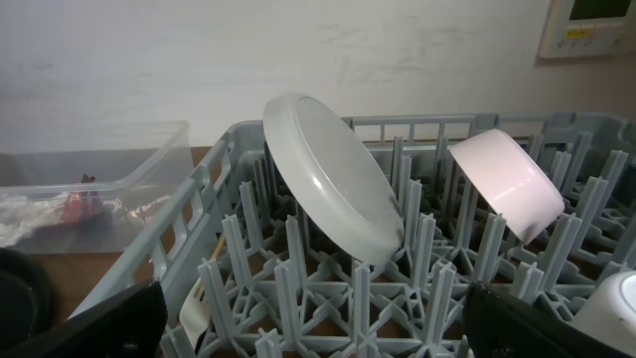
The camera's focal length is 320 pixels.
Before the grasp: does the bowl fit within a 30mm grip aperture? no
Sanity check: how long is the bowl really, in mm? 101mm
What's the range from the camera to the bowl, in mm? 279mm
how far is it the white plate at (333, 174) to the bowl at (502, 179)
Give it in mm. 152mm
